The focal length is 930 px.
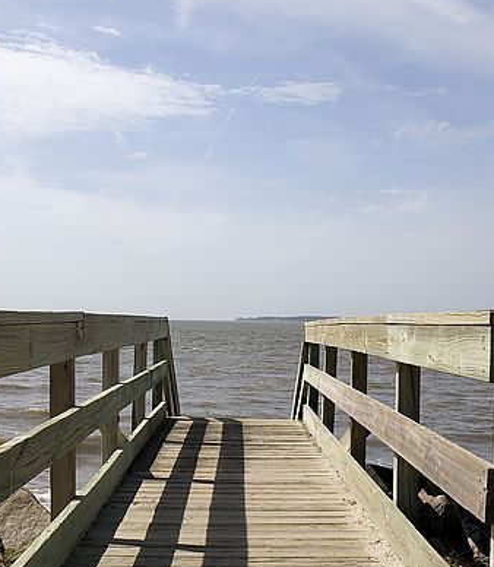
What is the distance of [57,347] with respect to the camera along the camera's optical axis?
411 cm

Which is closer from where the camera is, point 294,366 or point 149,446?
point 149,446

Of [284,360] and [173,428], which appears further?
[284,360]

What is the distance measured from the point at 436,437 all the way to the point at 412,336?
555mm

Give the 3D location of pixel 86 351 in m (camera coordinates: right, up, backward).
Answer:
(-0.83, -0.35, -4.87)

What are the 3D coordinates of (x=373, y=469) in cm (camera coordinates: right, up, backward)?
(115, -169, -851)

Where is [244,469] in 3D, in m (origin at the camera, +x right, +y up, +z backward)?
(-0.02, -1.45, -7.32)

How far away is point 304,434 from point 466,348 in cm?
651

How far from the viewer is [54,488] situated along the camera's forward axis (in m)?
4.71

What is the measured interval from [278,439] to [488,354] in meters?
6.34

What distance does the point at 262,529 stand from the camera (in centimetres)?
526

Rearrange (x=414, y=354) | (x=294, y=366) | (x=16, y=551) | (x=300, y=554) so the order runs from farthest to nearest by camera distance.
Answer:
1. (x=294, y=366)
2. (x=16, y=551)
3. (x=300, y=554)
4. (x=414, y=354)

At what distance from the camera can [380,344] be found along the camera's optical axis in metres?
4.89

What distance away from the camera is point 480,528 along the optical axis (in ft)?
26.9

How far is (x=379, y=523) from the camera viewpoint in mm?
5007

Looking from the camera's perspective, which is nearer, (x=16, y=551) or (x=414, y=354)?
(x=414, y=354)

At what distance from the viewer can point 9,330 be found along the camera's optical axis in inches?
131

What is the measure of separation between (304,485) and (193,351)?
50240 millimetres

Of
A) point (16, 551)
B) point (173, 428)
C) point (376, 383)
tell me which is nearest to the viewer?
point (16, 551)

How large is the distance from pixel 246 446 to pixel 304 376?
172 centimetres

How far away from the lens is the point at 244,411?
2306 cm

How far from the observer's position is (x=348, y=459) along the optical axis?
6346mm

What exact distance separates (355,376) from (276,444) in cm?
272
